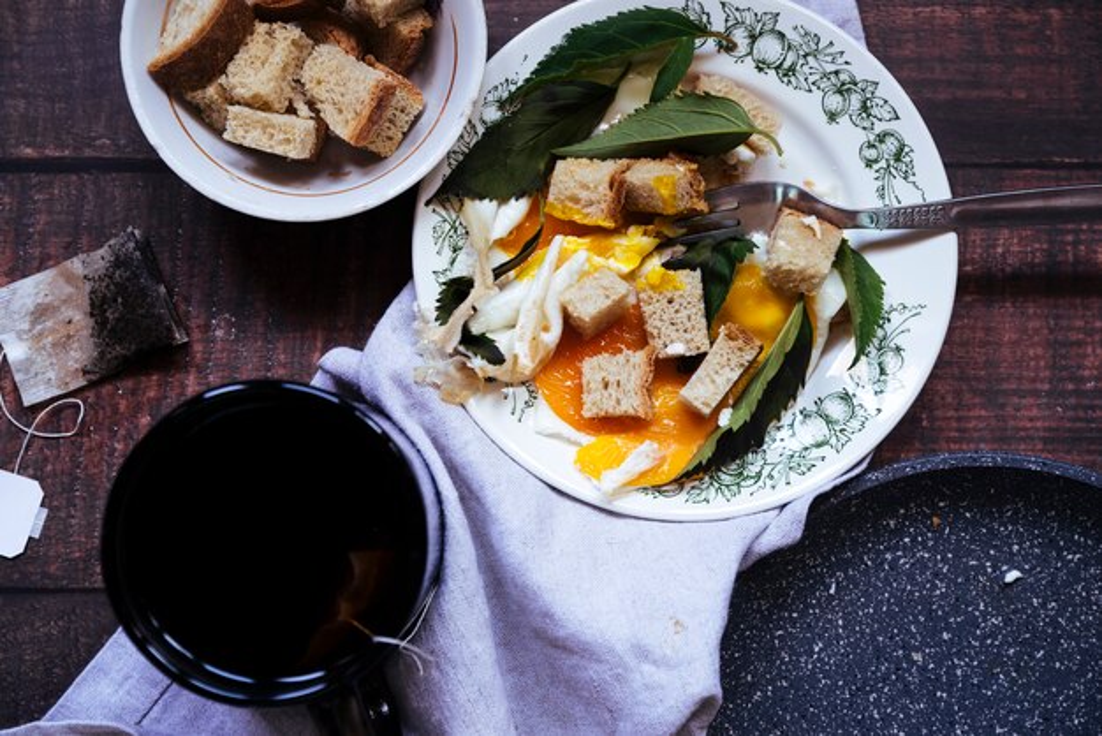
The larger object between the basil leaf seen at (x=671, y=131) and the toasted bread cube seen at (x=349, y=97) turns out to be the basil leaf.
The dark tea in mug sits 556 millimetres from the camera.
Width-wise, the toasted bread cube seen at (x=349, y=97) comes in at 26 millimetres.
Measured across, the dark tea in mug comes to 105 millimetres.
